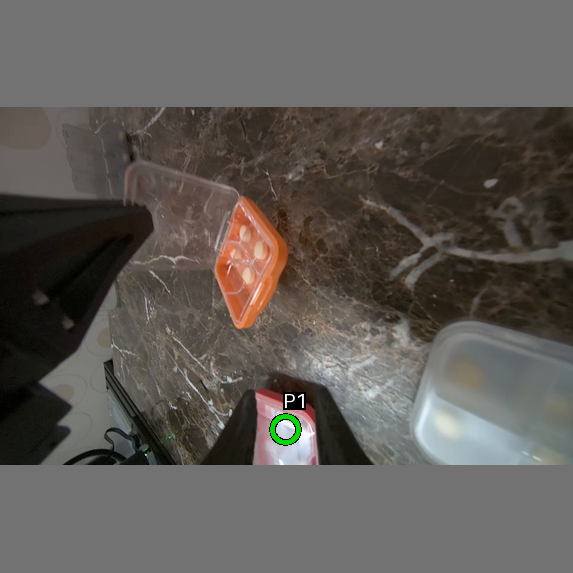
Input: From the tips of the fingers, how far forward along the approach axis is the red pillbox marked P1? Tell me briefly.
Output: About 3.2 cm, forward only.
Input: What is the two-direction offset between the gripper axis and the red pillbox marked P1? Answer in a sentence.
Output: Move 0.1 cm to the left and 8.0 cm down to align with the red pillbox marked P1.
